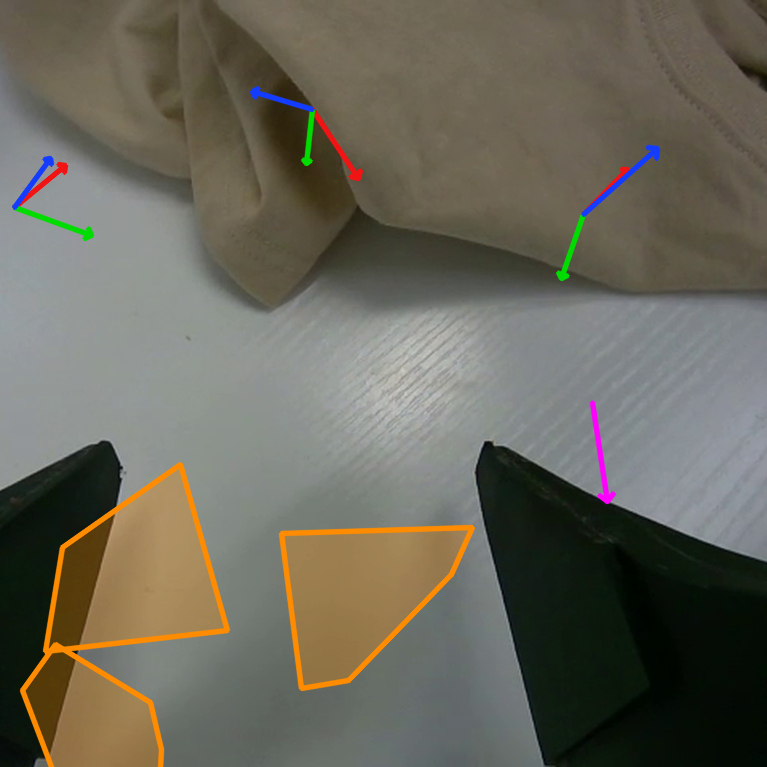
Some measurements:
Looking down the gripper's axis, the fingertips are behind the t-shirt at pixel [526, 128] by 0.085 m.
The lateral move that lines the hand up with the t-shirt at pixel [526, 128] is 0.064 m right.
